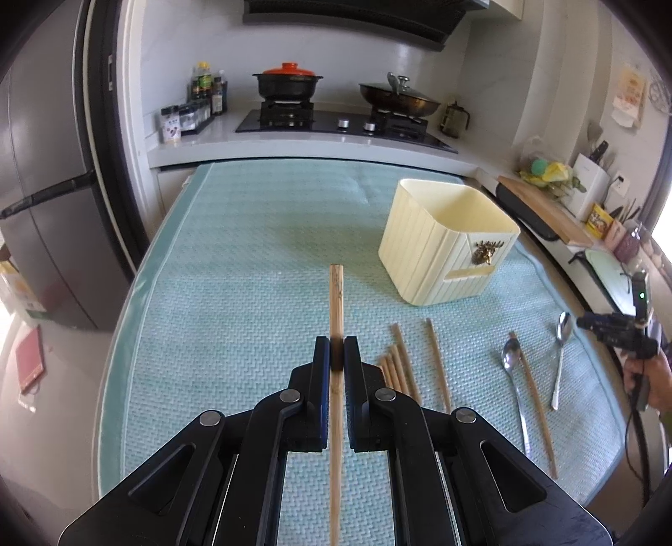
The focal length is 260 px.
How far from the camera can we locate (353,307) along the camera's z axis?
12.76 inches

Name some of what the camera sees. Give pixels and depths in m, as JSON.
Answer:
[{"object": "cream holder", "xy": [444, 243], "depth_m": 0.260}, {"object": "teal mat", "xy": [251, 235], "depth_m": 0.399}]

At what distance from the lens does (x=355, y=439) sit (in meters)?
0.064

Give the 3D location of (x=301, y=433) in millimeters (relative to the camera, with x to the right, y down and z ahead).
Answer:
(-9, 45, 65)

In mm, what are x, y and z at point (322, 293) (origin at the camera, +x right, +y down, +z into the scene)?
(-14, 20, 333)

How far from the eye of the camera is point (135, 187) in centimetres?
52.0

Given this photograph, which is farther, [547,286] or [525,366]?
[547,286]

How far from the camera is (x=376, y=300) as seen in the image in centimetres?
33.8

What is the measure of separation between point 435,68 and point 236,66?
94.6 centimetres

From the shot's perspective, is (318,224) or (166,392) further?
(318,224)

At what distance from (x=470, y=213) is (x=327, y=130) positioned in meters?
0.530

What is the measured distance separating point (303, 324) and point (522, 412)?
0.304 m

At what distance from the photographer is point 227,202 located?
46.1cm

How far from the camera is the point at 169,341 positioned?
9.92 inches

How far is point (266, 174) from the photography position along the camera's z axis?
0.559m

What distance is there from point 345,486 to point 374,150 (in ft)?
2.404

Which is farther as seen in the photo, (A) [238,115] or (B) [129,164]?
(A) [238,115]

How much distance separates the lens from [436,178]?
0.686 metres
